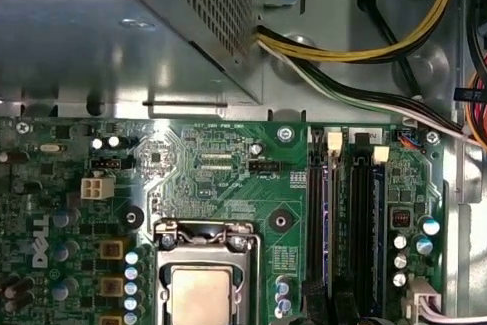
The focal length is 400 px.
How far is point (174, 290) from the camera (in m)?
0.19
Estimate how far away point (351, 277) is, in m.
0.19
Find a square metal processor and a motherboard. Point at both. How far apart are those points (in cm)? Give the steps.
Square metal processor: pixel (200, 304), depth ≈ 19.0 cm
Motherboard: pixel (142, 236), depth ≈ 19.6 cm
Gap across the image ≈ 4.4 cm
Depth gap = 19.6 − 19.0 = 0.6 cm
Distance = √(gap across the image² + depth gap²) = √(4.4² + 0.6²) = 4.4 cm
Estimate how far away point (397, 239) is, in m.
0.18
